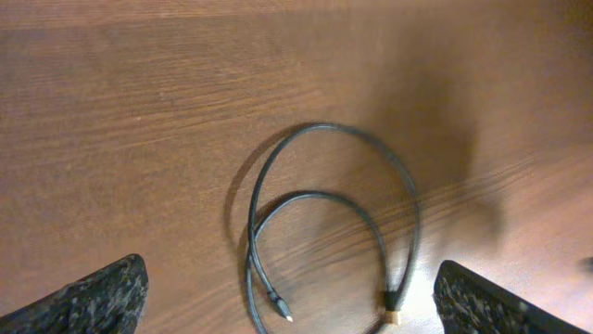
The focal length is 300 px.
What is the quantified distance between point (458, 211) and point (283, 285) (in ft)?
0.786

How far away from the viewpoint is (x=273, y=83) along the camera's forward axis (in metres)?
0.301

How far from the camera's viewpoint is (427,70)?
0.382m

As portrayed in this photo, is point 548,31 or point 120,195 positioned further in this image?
point 548,31

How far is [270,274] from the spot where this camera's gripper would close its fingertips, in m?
0.194

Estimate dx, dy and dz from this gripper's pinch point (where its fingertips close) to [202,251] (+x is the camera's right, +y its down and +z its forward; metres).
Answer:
(-0.081, 0.038, 0.162)

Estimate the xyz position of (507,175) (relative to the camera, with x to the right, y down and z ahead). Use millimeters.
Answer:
(293, 11, 416)

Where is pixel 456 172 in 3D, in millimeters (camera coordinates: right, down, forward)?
(201, 5, 380)

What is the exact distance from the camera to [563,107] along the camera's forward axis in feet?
1.604

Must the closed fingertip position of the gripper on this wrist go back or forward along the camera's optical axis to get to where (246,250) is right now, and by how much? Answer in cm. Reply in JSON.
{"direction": "forward", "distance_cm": 17.7}

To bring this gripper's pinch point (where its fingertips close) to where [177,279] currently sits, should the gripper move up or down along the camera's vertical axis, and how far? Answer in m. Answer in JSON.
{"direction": "down", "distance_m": 0.059}

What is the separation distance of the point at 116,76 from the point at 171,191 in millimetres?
106

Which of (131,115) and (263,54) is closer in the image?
(131,115)

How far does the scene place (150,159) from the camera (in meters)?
0.251

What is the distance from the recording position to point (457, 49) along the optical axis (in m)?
0.408

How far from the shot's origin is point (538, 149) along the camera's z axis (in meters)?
0.451

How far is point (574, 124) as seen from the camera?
1.622 ft

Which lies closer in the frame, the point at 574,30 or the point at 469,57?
the point at 469,57

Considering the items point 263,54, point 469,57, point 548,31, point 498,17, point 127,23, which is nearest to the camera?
point 127,23

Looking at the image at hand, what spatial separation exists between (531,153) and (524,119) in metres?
0.052

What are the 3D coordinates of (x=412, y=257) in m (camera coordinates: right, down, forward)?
(0.130, 0.101, 0.339)

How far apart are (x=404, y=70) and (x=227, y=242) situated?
0.937ft

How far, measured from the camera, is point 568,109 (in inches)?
19.44

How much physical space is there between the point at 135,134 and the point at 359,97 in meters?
0.229

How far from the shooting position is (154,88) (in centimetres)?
25.8

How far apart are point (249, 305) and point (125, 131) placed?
18.2cm

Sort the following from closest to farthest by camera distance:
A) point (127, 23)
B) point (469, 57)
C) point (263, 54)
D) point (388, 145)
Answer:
point (127, 23) → point (263, 54) → point (388, 145) → point (469, 57)
